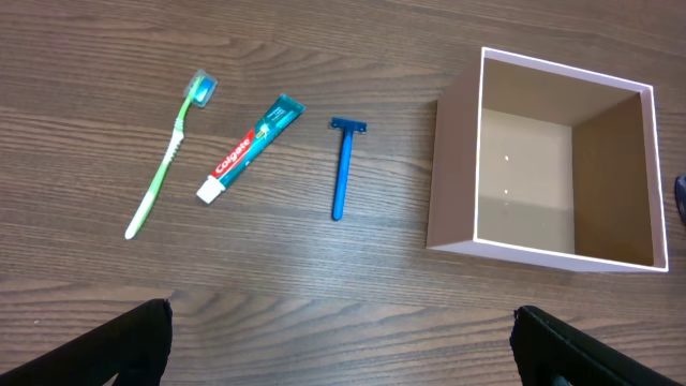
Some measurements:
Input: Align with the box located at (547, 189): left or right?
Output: right
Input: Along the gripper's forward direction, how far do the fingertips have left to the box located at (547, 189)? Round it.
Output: approx. 0.31 metres
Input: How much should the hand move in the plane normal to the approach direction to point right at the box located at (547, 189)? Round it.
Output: 0.25 metres to the right, 0.11 metres down
